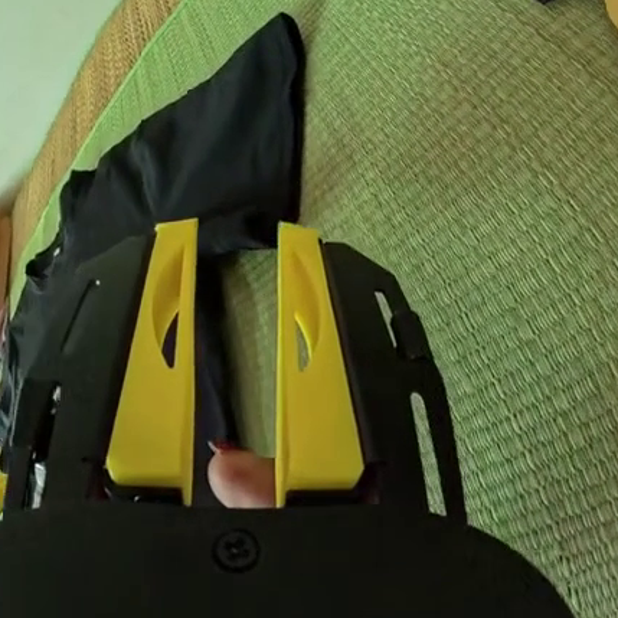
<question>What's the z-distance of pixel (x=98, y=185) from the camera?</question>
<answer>Around 50.5 cm</answer>
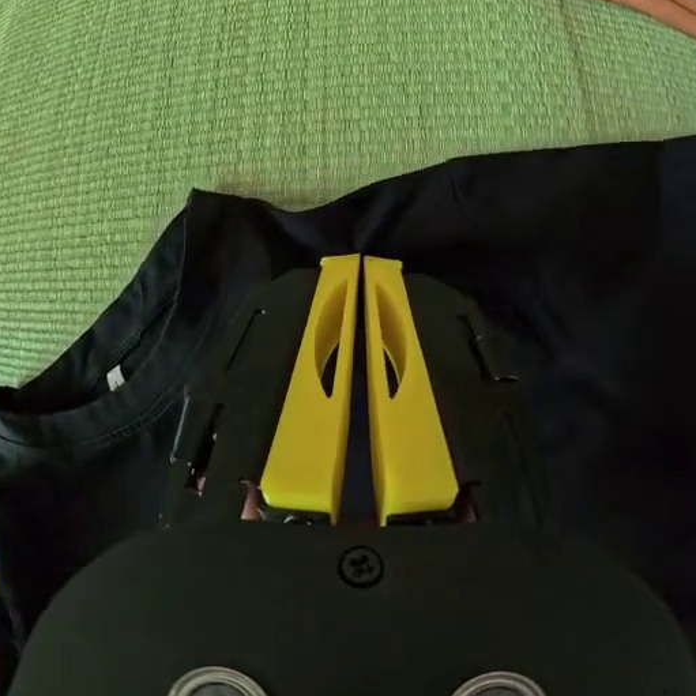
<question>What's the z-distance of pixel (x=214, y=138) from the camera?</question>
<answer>Around 23.1 cm</answer>
